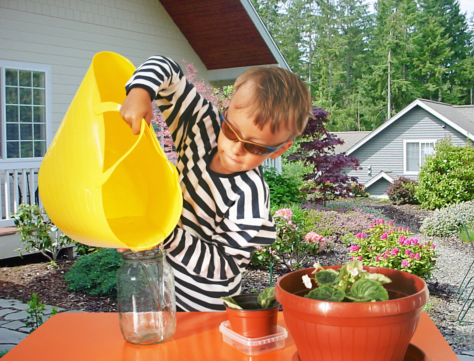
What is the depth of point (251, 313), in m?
0.850
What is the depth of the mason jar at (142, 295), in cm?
92.3
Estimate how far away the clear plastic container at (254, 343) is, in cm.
85.3
